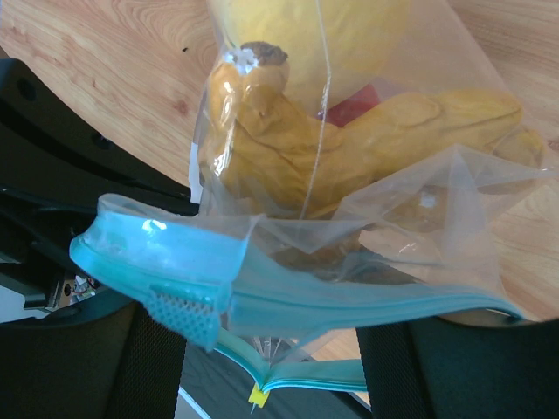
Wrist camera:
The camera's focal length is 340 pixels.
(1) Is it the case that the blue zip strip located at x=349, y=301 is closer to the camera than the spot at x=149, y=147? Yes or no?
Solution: yes
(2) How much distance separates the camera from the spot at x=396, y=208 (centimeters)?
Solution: 17.4 centimeters
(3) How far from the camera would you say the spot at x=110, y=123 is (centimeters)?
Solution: 34.3 centimeters
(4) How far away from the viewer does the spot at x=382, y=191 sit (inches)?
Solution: 6.8 inches
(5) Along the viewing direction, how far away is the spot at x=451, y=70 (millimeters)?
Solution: 171 millimeters
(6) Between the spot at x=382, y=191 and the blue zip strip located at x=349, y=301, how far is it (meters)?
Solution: 0.099 meters
